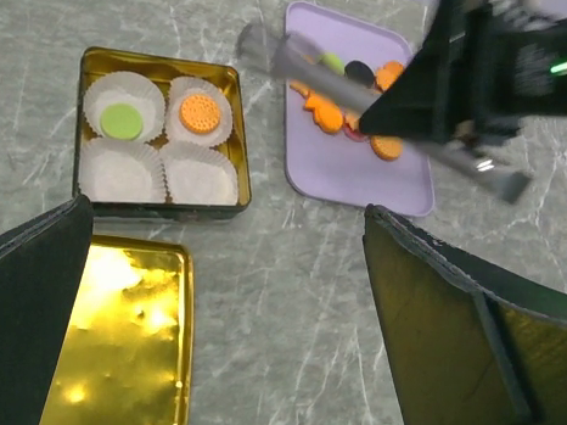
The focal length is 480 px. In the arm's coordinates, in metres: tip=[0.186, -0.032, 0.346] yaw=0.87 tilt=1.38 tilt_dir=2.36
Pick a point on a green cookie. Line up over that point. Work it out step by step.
Green cookie: at (121, 119)
Where the gripper would land: (90, 333)
Error right in the image ≈ -0.005 m, after correcting for the viewing angle (in raw pixels, the point is right of the landing spot)
Error up in the image ≈ 0.212 m
Image right, in the arm's axes = (cos(yaw), sin(yaw)) = (cos(0.87), sin(0.87)) = (0.645, 0.764)
Image up, in the arm's axes = (-sin(yaw), cos(yaw)) = (-0.764, 0.645)
Move = error right * image right + error up * image up = -0.005 * (0.645, 0.764) + 0.212 * (-0.764, 0.645) = (-0.165, 0.133) m
Goal = tip + move = (0.186, -0.032) + (-0.165, 0.133) = (0.021, 0.101) m
Length of the move = sqrt((-0.165)^2 + 0.133^2) = 0.212 m
Lined up to begin with (within 0.02 m)? 0.212 >= 0.02, so no
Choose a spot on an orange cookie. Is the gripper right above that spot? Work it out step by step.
Orange cookie: at (200, 113)
Where the gripper would land: (90, 333)
Error right in the image ≈ 0.081 m
Error up in the image ≈ 0.239 m
Image right, in the arm's axes = (cos(yaw), sin(yaw)) = (cos(0.87), sin(0.87)) = (0.645, 0.764)
Image up, in the arm's axes = (-sin(yaw), cos(yaw)) = (-0.764, 0.645)
Move = error right * image right + error up * image up = 0.081 * (0.645, 0.764) + 0.239 * (-0.764, 0.645) = (-0.130, 0.216) m
Goal = tip + move = (0.186, -0.032) + (-0.130, 0.216) = (0.056, 0.184) m
Length of the move = sqrt((-0.130)^2 + 0.216^2) = 0.252 m
Lined up (within 0.02 m)? 0.252 >= 0.02, so no
